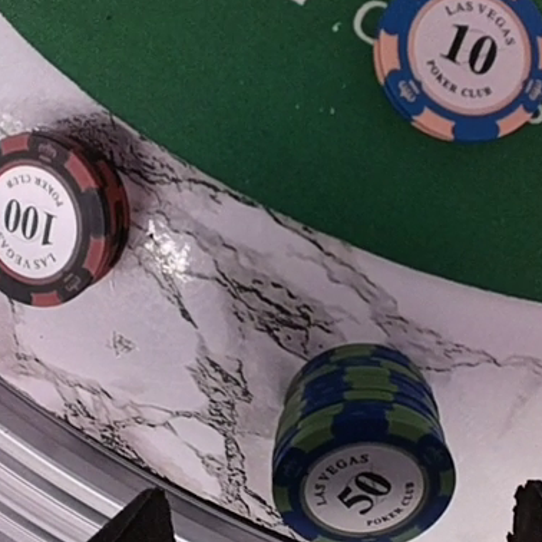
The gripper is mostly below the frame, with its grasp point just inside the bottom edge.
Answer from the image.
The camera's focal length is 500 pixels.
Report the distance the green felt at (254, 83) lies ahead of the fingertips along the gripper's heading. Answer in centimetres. 4.8
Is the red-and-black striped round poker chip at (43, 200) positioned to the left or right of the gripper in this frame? left
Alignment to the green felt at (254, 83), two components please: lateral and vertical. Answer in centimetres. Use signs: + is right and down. -2.0, -7.9
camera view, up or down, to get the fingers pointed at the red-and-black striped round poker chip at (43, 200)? up
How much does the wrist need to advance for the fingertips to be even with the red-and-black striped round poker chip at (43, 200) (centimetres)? 2.9
